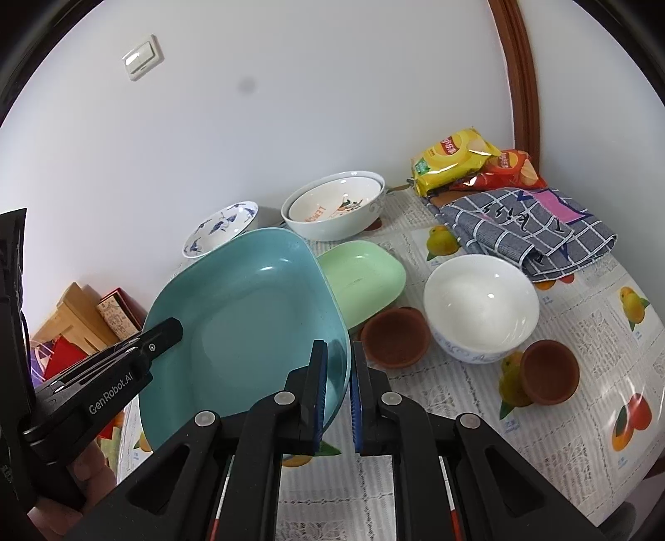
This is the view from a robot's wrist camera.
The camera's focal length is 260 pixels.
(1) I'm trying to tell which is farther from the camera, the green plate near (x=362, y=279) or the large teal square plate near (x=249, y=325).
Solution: Probably the green plate.
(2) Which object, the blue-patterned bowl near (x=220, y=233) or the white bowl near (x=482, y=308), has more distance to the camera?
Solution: The farther one is the blue-patterned bowl.
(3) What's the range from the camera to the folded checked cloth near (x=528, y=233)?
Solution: The depth is 29.7 cm.
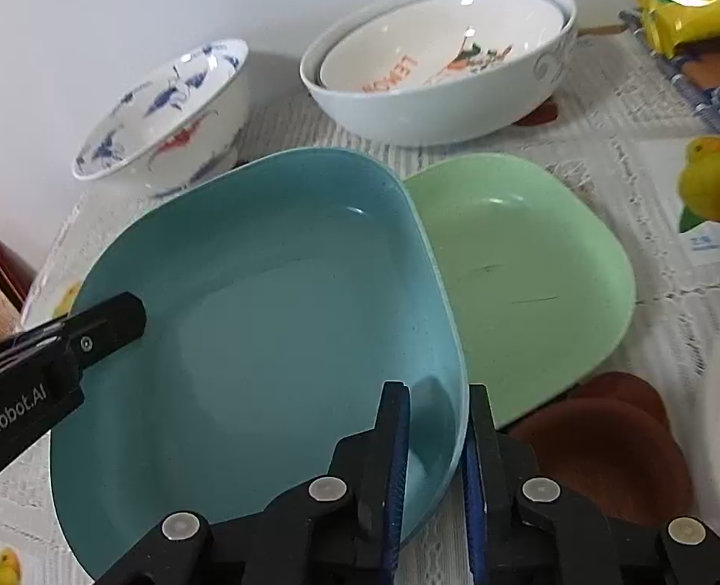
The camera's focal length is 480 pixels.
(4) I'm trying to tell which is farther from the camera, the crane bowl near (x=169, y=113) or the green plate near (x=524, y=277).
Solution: Probably the crane bowl.
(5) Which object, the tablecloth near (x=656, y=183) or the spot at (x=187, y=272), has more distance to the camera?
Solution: The farther one is the tablecloth near (x=656, y=183).
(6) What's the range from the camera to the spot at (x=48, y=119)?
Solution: The depth is 47.5 cm.
